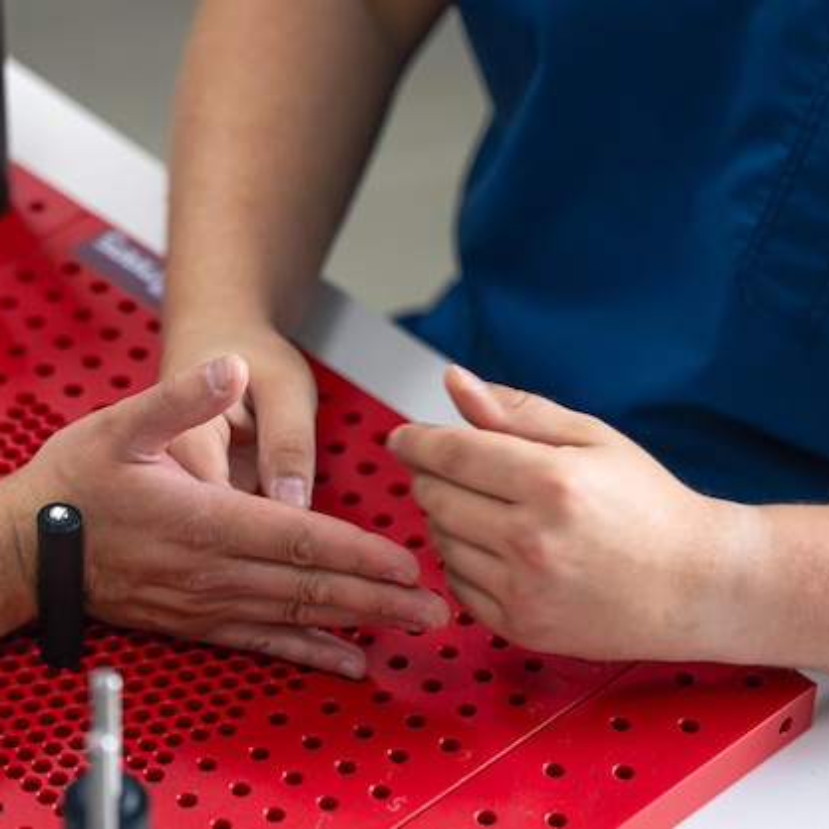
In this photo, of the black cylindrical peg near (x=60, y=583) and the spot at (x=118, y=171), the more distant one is the spot at (x=118, y=171).
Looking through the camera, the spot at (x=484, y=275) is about 1.7 m away.
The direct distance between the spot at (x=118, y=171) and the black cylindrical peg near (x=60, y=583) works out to 0.4 m.
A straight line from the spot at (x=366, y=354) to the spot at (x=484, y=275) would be 0.1 m long.
